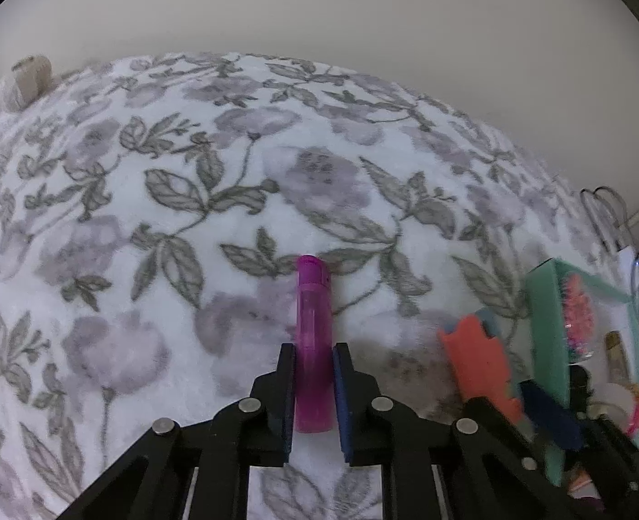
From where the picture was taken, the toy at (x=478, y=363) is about 117 mm away.
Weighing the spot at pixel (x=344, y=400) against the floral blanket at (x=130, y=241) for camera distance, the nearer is the spot at pixel (x=344, y=400).
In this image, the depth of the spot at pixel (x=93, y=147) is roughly 171 mm.
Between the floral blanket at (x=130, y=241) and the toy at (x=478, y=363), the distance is 204 mm.
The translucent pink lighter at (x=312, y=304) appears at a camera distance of 125 mm.
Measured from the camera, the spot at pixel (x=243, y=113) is 207 mm away.
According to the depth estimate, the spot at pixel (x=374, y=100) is 251 mm from the camera.
